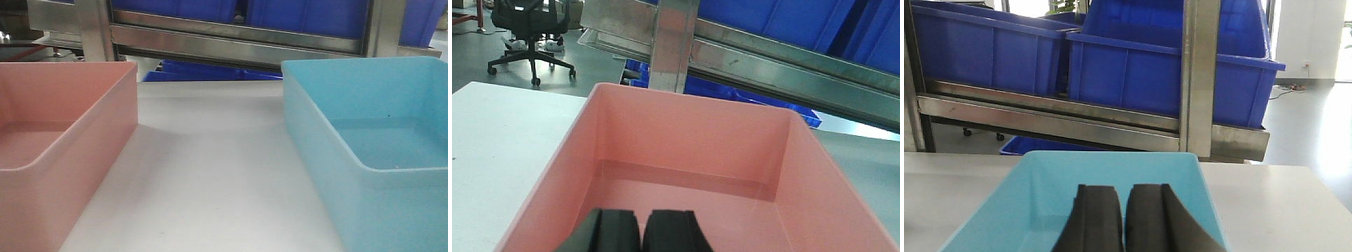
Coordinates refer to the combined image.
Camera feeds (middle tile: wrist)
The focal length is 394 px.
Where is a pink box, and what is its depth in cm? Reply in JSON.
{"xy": [708, 162], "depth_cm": 49.8}
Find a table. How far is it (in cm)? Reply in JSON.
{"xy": [460, 162], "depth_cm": 47.8}
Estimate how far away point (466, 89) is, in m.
0.69
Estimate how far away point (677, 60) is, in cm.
68.1
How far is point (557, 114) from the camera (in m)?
0.62
